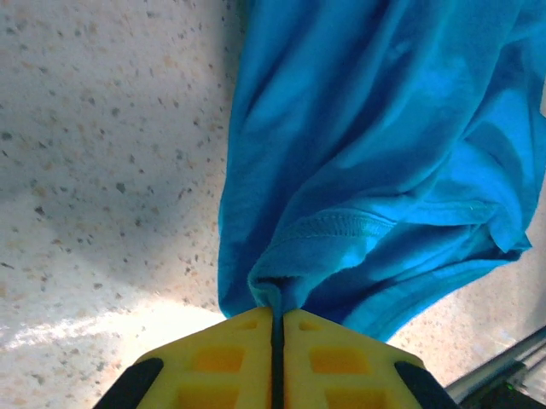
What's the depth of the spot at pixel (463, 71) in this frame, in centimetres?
18.2

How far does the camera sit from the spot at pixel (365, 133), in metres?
0.153

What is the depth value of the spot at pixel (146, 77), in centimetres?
12.9

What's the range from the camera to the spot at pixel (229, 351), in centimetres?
7.0

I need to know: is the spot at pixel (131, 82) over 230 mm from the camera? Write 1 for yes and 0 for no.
0

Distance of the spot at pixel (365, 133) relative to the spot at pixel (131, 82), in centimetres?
10.1

